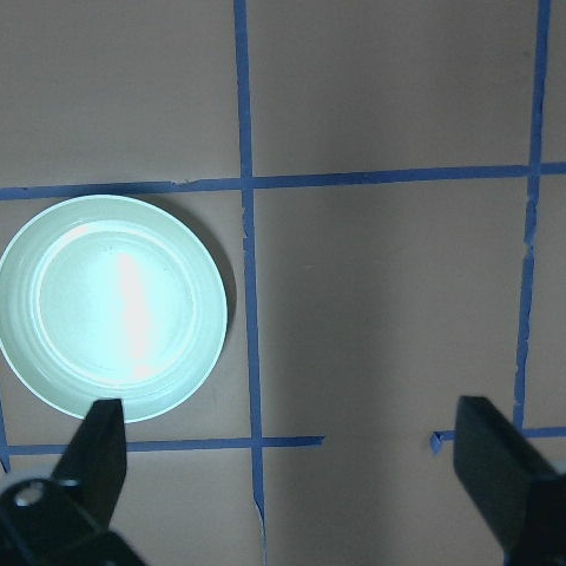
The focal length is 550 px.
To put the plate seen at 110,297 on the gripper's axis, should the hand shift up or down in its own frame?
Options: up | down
down
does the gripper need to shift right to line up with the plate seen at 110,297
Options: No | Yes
No
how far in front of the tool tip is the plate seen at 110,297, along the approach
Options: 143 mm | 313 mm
313 mm
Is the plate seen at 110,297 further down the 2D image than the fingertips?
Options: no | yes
no
